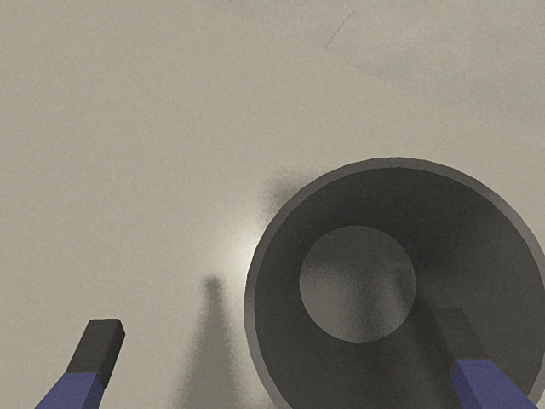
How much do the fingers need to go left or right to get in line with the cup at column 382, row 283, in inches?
2.1 in right, more or less.
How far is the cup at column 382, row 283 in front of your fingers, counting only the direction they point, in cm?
Around 6.3 cm forward.
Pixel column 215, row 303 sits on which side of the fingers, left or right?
Hmm, left.
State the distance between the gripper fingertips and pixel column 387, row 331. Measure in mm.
I'd put it at 99 mm.
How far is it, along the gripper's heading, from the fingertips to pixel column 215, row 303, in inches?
2.6 in or so.
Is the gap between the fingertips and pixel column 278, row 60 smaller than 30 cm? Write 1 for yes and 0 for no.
1
